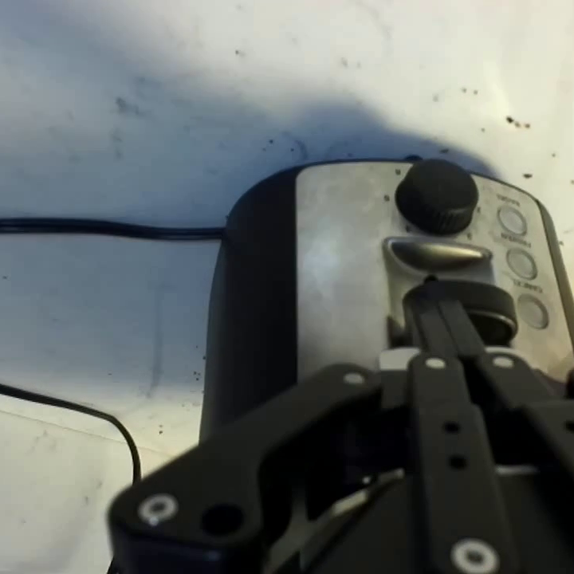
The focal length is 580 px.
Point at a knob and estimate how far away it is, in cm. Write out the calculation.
Pixel: (438, 192)
Endpoints: (405, 174), (471, 218)
Apparent size = √((471 - 405)² + (218 - 174)²) = 79 px
True size ≈ 2.7 cm
Depth = focal length × true size / apparent size = 580 × 2.7 / 79 = 19.8 cm
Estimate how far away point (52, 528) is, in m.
0.449
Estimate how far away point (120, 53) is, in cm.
20.6
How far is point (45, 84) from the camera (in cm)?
21.5
